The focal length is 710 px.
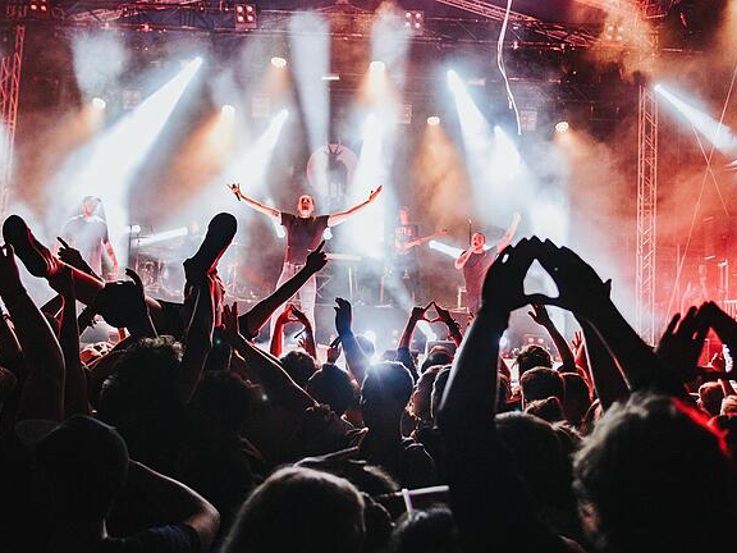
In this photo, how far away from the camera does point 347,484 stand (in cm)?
128

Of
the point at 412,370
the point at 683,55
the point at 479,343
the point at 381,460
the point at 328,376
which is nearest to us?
the point at 479,343

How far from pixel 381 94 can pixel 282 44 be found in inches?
99.8

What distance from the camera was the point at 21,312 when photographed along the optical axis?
2.12 meters

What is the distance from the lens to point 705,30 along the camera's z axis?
13.4 m

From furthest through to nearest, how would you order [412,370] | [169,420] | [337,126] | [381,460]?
1. [337,126]
2. [412,370]
3. [381,460]
4. [169,420]

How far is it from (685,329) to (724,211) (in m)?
13.0

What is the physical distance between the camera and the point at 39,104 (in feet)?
50.8

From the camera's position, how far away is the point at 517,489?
1.37 meters

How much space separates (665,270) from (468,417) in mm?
15022

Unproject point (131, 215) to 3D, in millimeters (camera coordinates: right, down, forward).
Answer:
(-5654, -1447, 16756)

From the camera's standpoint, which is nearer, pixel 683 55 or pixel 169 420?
pixel 169 420

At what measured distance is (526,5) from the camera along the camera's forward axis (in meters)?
14.0

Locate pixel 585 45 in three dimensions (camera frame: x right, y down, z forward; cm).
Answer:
(422, -449, 1375)

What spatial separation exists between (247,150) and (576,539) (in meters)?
16.1

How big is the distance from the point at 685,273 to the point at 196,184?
36.7 feet

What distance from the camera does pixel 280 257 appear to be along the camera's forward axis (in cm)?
1742

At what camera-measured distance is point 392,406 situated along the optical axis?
240cm

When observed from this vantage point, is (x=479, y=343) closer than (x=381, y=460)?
Yes

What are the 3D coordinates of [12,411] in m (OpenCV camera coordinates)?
(-1.24, 0.47, 2.44)

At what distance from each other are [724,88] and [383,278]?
7.67 metres

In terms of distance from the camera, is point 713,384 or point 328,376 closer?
point 328,376

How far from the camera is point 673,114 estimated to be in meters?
15.1
